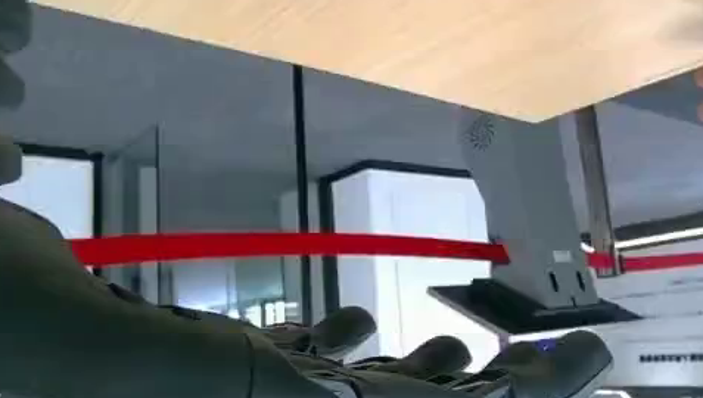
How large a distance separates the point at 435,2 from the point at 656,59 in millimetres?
280

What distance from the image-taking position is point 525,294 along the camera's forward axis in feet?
4.911

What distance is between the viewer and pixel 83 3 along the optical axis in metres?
0.451

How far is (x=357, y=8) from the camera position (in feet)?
1.556

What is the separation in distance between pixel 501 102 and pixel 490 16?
0.741ft

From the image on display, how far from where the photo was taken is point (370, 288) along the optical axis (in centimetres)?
382.0

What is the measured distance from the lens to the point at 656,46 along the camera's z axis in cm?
57.0

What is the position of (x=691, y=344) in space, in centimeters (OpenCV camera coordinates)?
(396.8, 170.6, 691.0)

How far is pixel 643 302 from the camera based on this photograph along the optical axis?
7.309 m

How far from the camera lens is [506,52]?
0.566 meters

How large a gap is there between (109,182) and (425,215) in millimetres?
1846

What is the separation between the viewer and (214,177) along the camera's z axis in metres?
3.662

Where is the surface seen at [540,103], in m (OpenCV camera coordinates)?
(0.221, -0.111, 0.720)

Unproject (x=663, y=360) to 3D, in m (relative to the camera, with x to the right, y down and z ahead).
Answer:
(3.732, 1.941, 7.133)

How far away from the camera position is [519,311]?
56.32 inches

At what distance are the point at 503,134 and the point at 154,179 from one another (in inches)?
92.99
